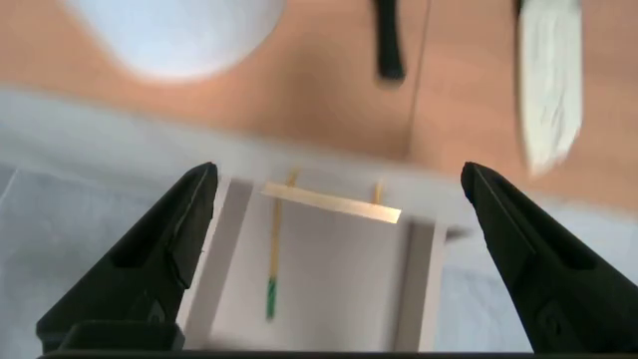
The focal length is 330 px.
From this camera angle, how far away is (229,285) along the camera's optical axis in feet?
1.91

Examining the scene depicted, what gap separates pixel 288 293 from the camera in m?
0.57

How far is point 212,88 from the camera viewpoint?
221mm

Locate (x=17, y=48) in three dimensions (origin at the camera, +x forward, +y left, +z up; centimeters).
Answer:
(23.5, 21.7, 9.4)

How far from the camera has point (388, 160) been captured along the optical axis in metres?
0.20

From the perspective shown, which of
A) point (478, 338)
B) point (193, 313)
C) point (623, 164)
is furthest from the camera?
point (478, 338)

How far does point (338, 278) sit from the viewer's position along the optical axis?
574 mm

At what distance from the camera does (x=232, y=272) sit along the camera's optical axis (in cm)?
58.6

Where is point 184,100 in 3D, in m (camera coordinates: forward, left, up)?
(0.219, 0.089, 0.053)

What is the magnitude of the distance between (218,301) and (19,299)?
0.75 m

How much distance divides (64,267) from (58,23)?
0.95m

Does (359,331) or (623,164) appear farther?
(359,331)

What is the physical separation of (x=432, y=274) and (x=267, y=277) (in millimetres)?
281

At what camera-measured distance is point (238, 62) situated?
0.23m

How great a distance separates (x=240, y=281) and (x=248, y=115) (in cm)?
44.1

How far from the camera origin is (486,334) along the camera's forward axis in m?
0.85

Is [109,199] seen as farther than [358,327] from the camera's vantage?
Yes

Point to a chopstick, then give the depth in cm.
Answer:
[272, 269], 58.4 cm
